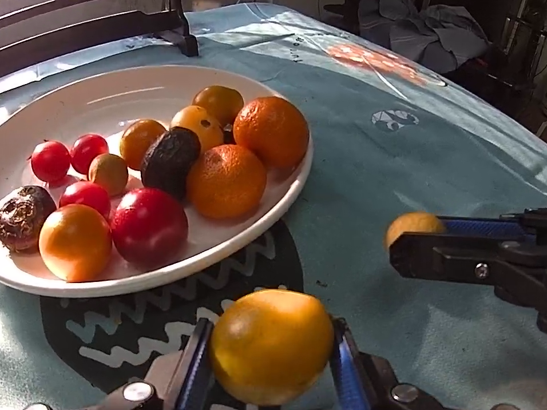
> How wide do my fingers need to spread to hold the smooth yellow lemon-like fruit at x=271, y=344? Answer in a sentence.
The real width of the smooth yellow lemon-like fruit at x=271, y=344 is roughly 37 millimetres.
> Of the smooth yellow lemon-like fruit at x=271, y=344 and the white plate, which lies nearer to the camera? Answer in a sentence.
Between the white plate and the smooth yellow lemon-like fruit at x=271, y=344, the nearer to the camera turns out to be the smooth yellow lemon-like fruit.
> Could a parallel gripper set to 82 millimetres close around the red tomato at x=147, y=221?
yes
